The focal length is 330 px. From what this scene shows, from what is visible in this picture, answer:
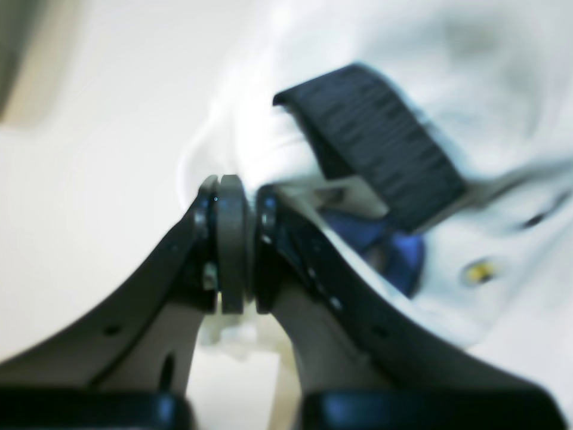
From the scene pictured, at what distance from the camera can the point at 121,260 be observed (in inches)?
10.80

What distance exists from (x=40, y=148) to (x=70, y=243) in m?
0.14

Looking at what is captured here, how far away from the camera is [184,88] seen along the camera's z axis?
298mm

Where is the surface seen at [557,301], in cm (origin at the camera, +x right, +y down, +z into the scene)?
(13.3, 4.3, 16.9)

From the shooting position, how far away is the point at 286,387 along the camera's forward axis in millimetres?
207

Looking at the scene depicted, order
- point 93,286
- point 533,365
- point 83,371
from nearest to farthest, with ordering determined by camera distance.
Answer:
point 83,371 < point 533,365 < point 93,286

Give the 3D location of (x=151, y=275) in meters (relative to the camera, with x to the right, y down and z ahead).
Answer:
(-0.030, 0.013, 0.071)

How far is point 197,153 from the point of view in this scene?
274 millimetres

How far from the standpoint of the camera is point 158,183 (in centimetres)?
28.1

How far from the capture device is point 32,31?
1.455 feet

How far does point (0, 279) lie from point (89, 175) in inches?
5.99

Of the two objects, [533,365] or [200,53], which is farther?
[200,53]

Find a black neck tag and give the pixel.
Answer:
(372, 143)

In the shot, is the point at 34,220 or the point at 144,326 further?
the point at 34,220

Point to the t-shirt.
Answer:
[479, 89]

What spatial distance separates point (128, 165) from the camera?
11.67 inches

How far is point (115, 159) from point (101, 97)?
81 mm

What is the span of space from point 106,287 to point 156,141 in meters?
0.14

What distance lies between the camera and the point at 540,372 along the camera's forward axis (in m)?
0.16
